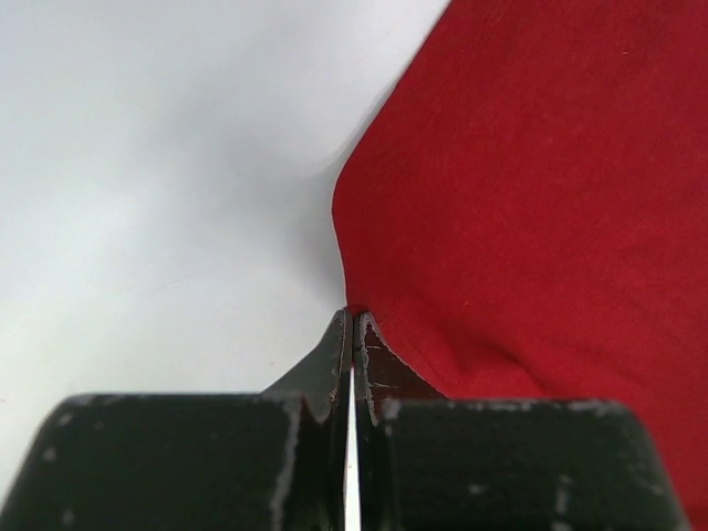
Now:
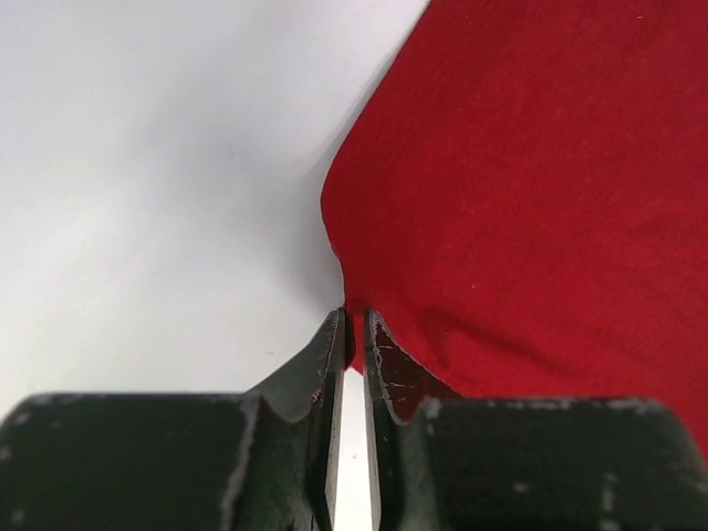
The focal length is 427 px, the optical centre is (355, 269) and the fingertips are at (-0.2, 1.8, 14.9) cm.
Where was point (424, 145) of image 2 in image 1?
[421, 169]
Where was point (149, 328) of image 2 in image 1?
[163, 331]
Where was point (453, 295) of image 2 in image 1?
[446, 312]
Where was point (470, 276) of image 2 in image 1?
[463, 293]
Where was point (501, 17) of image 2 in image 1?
[494, 51]
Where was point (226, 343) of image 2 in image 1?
[236, 345]
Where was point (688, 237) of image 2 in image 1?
[675, 259]
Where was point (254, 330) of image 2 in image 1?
[264, 332]
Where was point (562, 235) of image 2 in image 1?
[552, 255]
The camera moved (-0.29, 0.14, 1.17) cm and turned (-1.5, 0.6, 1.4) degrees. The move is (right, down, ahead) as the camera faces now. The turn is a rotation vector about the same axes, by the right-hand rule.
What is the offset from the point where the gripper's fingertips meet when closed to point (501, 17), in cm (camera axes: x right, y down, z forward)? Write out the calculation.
Match in image 1: (494, 51)
Lens distortion: small, but the shift is too small to rely on once the turn is undone
Estimated depth ≈ 17.9 cm
Right of the camera ≈ 6.3 cm
Down from the camera ≈ -10.8 cm
Offset = (right, down, depth) − fingertips = (6.3, -10.8, 17.9) − (-0.2, 1.8, 14.9) = (6.5, -12.6, 3.0) cm
Between the fingers? no
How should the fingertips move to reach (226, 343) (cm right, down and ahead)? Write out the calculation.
Match in image 1: (236, 345)
Lens distortion: small
Without the rotation = (236, 345) rotated by (1.5, -0.6, -1.4) degrees = (233, 337)
Disparity in x = 233 − 226 = 7 px, too small to triangulate
Estimated depth ≈ 18.7 cm
Right of the camera = (x − centre x) × depth ÷ focal length = (226 − 355) × 18.7 ÷ 427 = -5.6 cm
Down from the camera = (y − centre y) × depth ÷ focal length = (343 − 269) × 18.7 ÷ 427 = 3.2 cm
Offset = (right, down, depth) − fingertips = (-5.6, 3.2, 18.7) − (-0.2, 1.8, 14.9) = (-5.4, 1.4, 3.8) cm
Between the fingers? no
